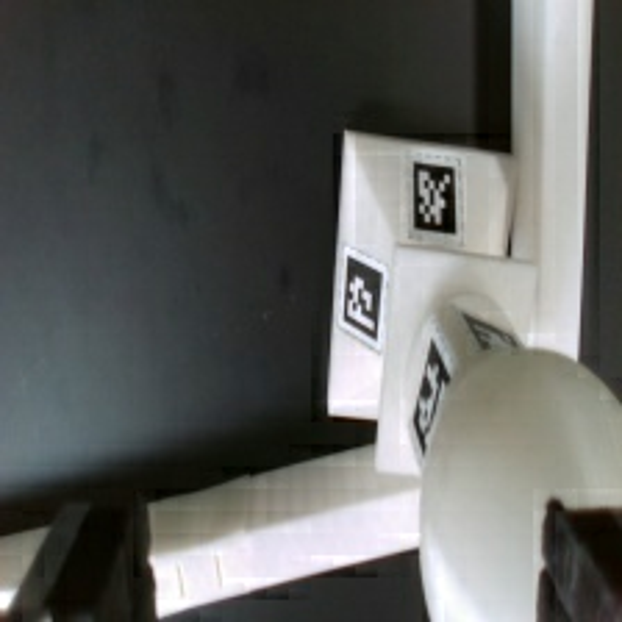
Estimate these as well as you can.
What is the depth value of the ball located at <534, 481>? 10.4 centimeters
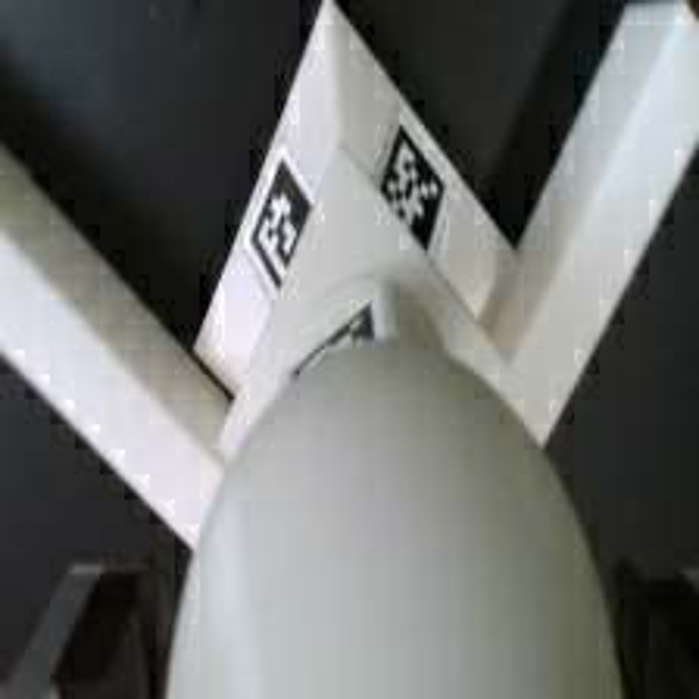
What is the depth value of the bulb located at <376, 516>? 5.0 centimeters
